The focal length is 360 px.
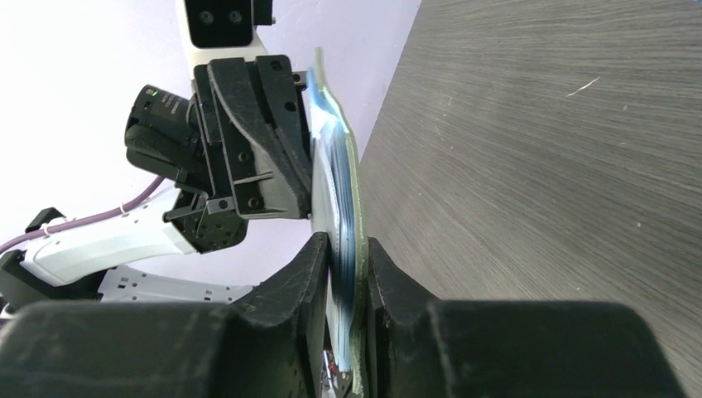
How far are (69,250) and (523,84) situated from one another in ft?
1.552

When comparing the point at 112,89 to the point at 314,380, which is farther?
the point at 112,89

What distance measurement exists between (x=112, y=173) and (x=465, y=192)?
662 mm

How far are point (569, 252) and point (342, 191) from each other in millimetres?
196

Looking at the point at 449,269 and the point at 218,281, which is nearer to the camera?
the point at 449,269

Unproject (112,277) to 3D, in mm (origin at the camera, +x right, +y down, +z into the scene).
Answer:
(-297, 95, 438)

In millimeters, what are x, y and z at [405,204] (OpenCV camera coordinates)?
(70, 5, 484)

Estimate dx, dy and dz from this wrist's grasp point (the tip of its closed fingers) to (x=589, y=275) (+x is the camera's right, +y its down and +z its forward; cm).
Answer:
(15.3, 3.1, 7.5)

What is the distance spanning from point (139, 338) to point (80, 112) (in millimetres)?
783

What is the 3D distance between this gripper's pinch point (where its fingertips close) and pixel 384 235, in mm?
375

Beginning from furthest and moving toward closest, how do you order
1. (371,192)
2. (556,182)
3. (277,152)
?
(371,192) → (556,182) → (277,152)

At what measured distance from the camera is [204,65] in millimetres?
224

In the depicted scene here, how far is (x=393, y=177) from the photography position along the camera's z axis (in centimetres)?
54.0

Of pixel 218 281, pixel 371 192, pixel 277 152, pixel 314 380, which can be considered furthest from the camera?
pixel 218 281

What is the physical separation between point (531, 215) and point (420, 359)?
0.274 meters

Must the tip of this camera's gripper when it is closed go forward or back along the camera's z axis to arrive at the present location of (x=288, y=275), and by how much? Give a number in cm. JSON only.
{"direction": "back", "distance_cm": 5.4}

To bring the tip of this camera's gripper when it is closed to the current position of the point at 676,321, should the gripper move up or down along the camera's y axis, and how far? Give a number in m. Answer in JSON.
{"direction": "down", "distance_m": 0.044}

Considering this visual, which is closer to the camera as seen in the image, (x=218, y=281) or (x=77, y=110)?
(x=77, y=110)

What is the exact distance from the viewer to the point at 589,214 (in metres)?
0.235

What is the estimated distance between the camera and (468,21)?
443mm

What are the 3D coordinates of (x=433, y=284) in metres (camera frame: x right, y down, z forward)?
(0.085, 0.089, 0.377)

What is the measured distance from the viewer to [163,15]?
0.602m

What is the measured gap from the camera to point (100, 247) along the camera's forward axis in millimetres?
361

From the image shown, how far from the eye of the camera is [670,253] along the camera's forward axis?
0.187m

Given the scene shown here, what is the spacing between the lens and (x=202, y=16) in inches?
8.82

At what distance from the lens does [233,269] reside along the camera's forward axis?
0.830 m

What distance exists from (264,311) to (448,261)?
318 mm
